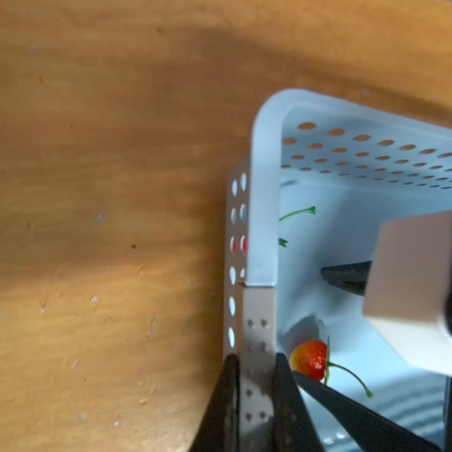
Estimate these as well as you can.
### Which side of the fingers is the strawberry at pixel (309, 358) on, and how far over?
0.040 m to the right.

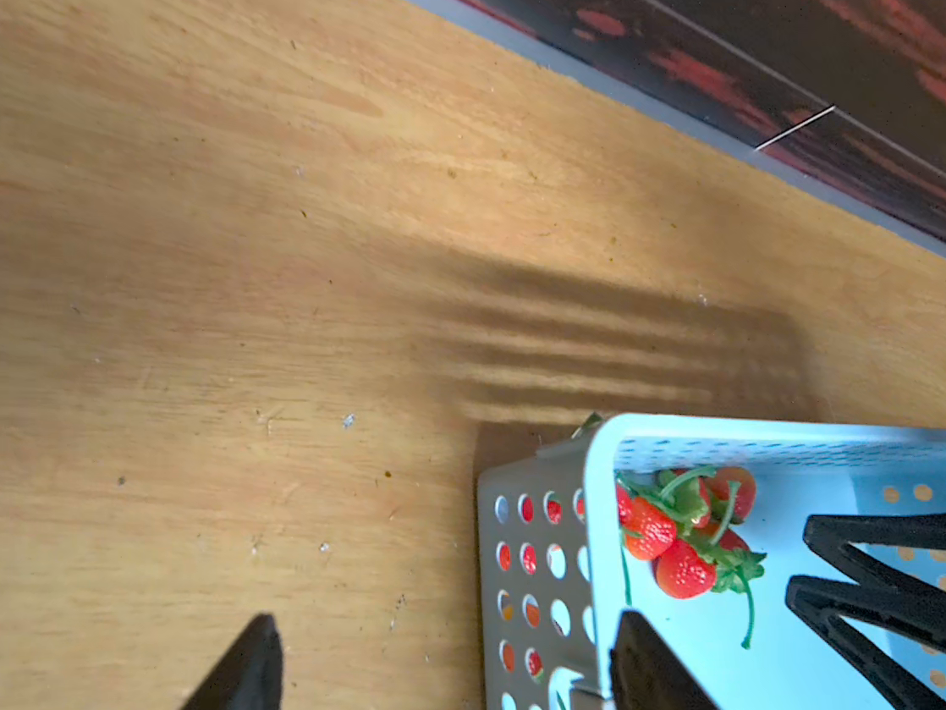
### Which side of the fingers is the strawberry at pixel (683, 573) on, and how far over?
0.110 m to the right.

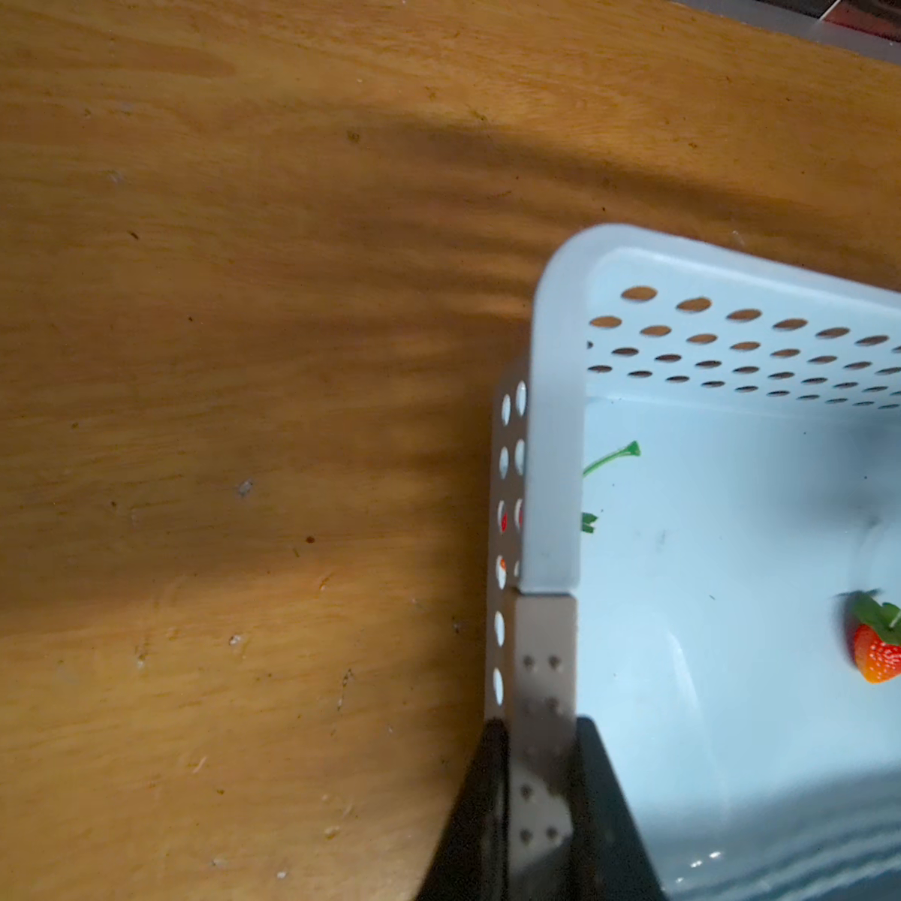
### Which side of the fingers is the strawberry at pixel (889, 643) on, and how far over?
0.153 m to the right.

